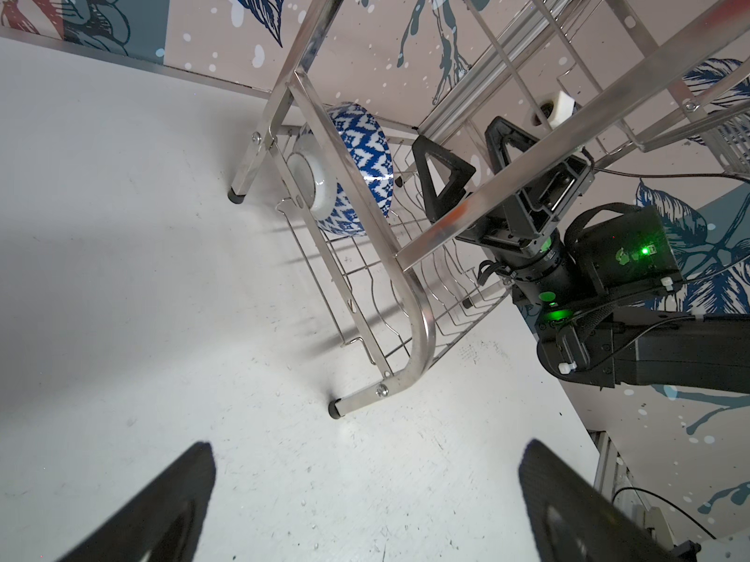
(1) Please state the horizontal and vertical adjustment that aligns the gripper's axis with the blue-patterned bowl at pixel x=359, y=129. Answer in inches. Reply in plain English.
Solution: The sideways and vertical offset from the gripper's axis to the blue-patterned bowl at pixel x=359, y=129 is 0.1in to the left and 2.8in up.
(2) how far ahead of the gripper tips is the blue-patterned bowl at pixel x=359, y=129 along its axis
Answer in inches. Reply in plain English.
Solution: The along-axis distance from the fingertips to the blue-patterned bowl at pixel x=359, y=129 works out to 8.5in.
